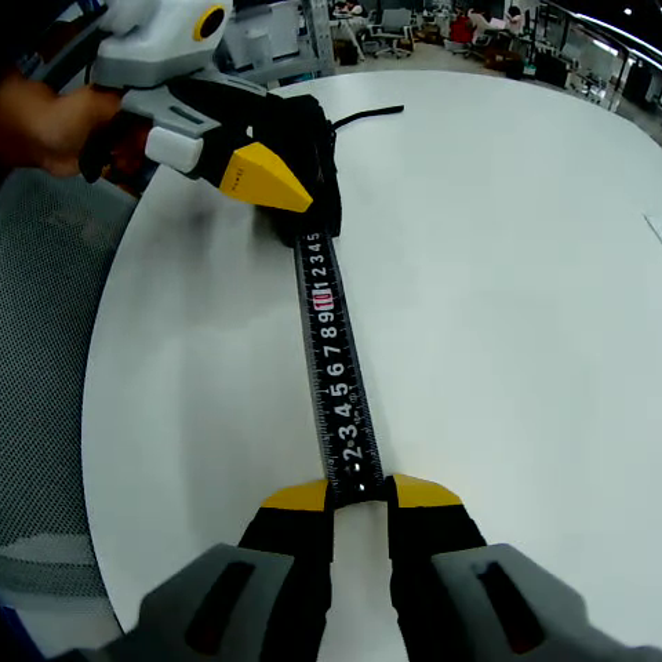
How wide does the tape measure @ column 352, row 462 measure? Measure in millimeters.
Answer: ~22 mm.
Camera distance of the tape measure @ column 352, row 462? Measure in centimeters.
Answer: ~11.1 cm.
